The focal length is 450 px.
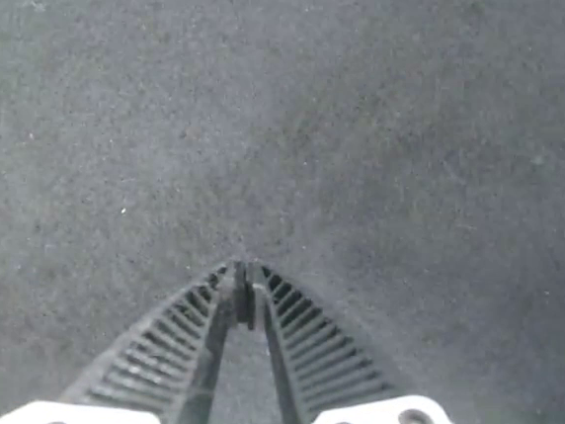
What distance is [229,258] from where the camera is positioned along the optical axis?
0.152m

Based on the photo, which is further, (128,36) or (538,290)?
(128,36)

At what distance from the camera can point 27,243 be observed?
6.62 inches

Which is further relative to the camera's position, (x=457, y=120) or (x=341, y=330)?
(x=457, y=120)

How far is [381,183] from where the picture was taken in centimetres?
14.1

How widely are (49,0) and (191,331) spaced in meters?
0.137

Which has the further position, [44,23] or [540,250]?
[44,23]

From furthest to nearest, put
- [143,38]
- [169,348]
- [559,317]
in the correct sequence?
[143,38], [559,317], [169,348]

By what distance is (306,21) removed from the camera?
0.143m

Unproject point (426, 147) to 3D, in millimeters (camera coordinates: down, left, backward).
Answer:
(-20, -44, -138)

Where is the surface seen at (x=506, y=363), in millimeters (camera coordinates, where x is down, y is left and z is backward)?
(45, -67, -136)

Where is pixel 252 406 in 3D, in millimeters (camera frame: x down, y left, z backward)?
(66, 10, -153)

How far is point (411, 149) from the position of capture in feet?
0.456

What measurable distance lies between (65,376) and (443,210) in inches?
5.80

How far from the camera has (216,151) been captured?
151 millimetres

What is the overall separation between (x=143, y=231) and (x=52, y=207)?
0.038m

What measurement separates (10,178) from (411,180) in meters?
0.145

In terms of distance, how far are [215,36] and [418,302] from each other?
0.108m

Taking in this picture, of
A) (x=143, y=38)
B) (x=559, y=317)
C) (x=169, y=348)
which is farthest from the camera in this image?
(x=143, y=38)

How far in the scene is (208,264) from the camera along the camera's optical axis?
6.05 inches

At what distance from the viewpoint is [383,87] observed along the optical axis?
0.140m

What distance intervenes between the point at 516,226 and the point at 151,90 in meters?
0.125

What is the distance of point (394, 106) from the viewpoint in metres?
0.139
